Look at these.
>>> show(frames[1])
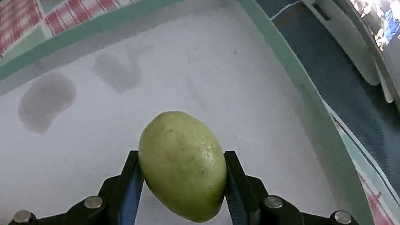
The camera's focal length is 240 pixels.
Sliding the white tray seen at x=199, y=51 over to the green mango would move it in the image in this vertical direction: down.
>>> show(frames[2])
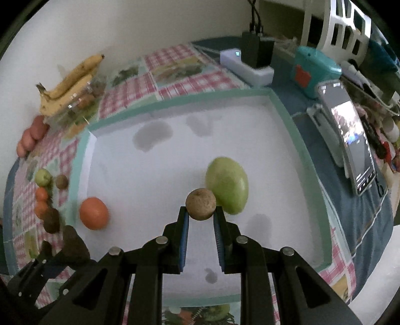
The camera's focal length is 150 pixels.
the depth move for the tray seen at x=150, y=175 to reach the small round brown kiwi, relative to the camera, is closer
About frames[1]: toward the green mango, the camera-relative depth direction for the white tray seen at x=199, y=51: closer
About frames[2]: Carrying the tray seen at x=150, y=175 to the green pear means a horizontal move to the right in the frame.
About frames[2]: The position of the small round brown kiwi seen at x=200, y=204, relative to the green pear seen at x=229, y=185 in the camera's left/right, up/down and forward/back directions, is 2.4 cm to the left, 1.2 cm down and 2.0 cm back.
